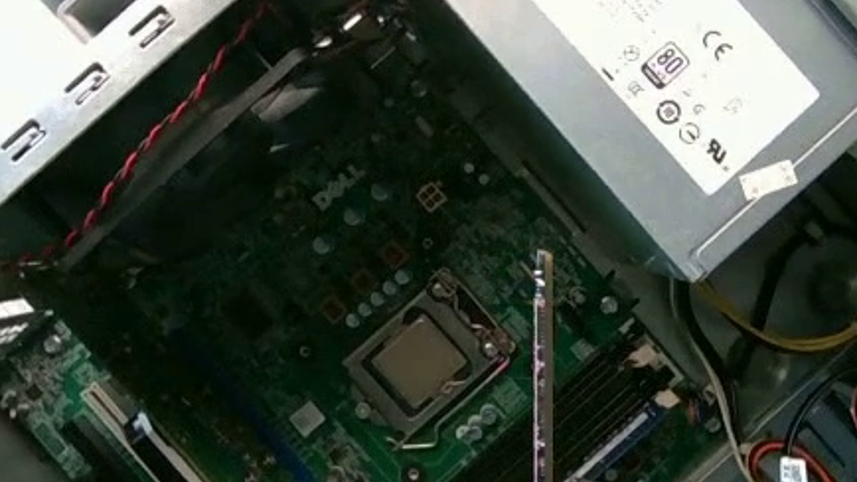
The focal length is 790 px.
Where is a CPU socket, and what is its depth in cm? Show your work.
Position in the image: (443, 346)
Endpoints: (375, 409), (483, 309)
Size in pixels = √((483 - 375)² + (409 - 309)²) = 147 px
Actual size ≈ 6.5 cm
Depth = focal length · actual size / size in pixels = 790 · 6.5 / 147 = 34.9 cm
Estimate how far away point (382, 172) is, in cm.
35.7
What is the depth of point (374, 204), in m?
0.36
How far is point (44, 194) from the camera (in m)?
0.21
